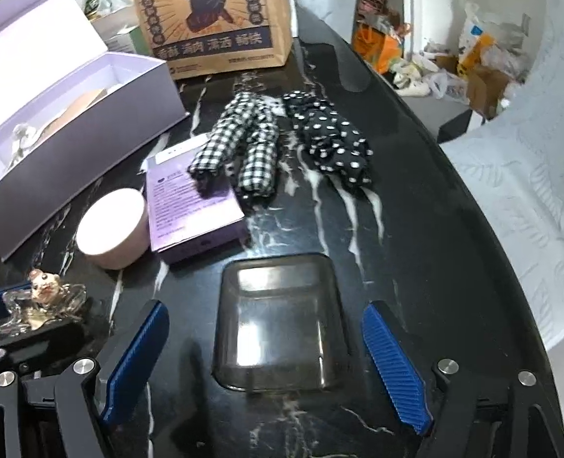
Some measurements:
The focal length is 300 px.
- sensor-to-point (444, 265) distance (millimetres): 134
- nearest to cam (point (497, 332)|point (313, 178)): point (497, 332)
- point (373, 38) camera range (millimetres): 1551
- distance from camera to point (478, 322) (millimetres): 113
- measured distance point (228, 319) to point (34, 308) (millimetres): 112
